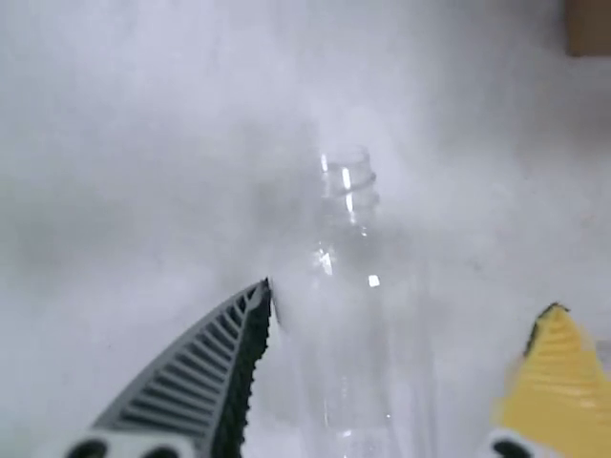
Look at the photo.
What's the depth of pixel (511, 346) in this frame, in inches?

6.0

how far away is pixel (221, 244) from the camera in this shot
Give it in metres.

0.142

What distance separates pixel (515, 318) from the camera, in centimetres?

14.7

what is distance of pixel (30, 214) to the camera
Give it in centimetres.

13.8

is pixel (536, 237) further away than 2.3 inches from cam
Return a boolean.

true

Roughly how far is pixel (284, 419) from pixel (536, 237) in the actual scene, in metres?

0.110

